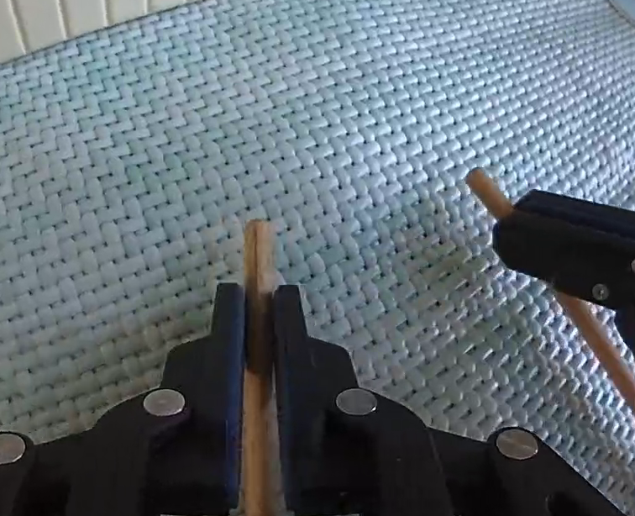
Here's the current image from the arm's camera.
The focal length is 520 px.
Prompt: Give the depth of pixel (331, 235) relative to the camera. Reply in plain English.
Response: The depth of pixel (331, 235) is 148 mm.

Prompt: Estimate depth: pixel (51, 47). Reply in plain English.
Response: The camera sees pixel (51, 47) at a depth of 145 mm.

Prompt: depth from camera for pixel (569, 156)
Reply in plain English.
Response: Pixel (569, 156) lies at roughly 185 mm from the camera.

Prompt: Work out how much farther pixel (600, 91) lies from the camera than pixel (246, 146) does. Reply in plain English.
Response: Compared with pixel (246, 146), pixel (600, 91) is farther from the lens by 55 mm.

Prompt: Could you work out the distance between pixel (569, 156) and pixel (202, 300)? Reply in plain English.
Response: The estimated distance from pixel (202, 300) to pixel (569, 156) is 148 mm.

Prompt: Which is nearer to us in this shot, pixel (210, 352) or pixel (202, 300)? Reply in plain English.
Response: Looking at pixel (210, 352) and pixel (202, 300), the camera sits closer to pixel (210, 352).

